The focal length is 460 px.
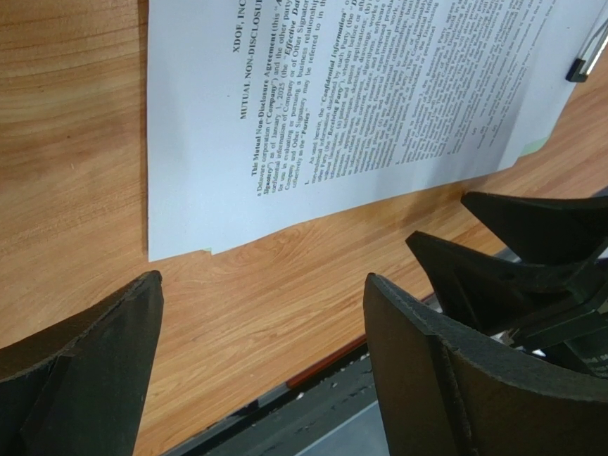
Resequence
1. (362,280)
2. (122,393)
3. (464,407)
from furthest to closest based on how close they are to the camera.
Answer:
(362,280)
(122,393)
(464,407)

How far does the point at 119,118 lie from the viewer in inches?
6.45

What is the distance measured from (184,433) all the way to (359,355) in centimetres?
17.5

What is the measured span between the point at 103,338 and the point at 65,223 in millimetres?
106

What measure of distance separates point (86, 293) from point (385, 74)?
0.18 metres

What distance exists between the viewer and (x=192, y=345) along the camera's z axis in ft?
0.90

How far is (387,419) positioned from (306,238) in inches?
6.36

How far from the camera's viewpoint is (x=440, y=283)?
31.5cm

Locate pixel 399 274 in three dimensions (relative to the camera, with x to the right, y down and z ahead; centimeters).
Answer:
(7.7, 3.8, 38.1)

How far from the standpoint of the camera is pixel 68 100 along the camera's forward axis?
14.9 centimetres

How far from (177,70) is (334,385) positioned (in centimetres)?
35.0

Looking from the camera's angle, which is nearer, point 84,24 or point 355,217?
point 84,24

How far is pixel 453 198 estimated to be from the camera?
0.36 m

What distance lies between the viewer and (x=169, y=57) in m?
0.16

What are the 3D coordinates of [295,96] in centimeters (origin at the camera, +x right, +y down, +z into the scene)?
(-0.4, -6.0, 20.6)

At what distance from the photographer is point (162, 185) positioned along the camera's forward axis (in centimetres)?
19.2

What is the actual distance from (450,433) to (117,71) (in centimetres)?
14.6

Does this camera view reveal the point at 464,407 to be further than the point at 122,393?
No

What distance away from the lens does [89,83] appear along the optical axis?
150mm

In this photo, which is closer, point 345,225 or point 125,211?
point 125,211

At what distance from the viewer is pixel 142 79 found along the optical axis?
16.1 centimetres

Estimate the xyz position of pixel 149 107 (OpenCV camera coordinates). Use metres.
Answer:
(-0.058, -0.045, 0.167)

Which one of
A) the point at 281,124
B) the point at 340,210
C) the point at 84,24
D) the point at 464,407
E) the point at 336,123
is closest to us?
the point at 464,407
